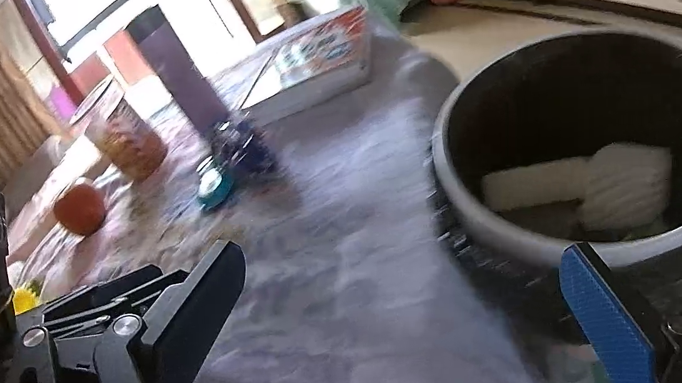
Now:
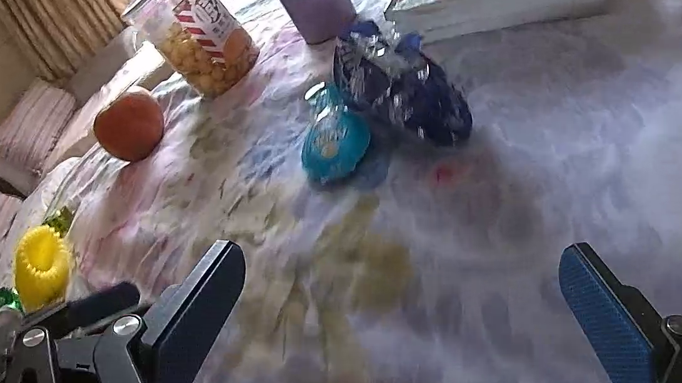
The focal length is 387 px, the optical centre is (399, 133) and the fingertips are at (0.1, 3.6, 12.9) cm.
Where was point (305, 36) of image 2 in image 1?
[197, 131]
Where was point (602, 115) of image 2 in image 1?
[345, 145]
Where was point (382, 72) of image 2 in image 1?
[228, 144]
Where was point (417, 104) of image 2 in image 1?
[245, 157]
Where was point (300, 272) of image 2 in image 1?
[197, 253]
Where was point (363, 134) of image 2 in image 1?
[228, 181]
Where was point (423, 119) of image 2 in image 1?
[248, 165]
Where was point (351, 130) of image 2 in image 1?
[222, 179]
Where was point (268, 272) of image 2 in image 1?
[181, 259]
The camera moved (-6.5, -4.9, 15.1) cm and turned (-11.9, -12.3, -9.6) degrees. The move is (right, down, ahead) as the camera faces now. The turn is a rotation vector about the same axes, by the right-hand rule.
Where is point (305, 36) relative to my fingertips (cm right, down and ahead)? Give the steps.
Match in image 1: (197, 131)
Lens distortion: too large to triangulate
Depth by eye: about 34.6 cm
Right of the camera: about -8.8 cm
Down from the camera: about -9.0 cm
From the fingertips = (right, down, depth) - fingertips = (-8.8, -9.0, 34.6) - (0.1, 3.6, 12.9) = (-8.9, -12.6, 21.7) cm
Between the fingers? no
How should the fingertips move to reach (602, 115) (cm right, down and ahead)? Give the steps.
Match in image 1: (345, 145)
Lens distortion: too large to triangulate
Depth by eye: about 15.6 cm
Right of the camera: about 9.1 cm
Down from the camera: about -0.8 cm
From the fingertips = (right, down, depth) - fingertips = (9.1, -0.8, 15.6) - (0.1, 3.6, 12.9) = (9.0, -4.4, 2.7) cm
Between the fingers? no
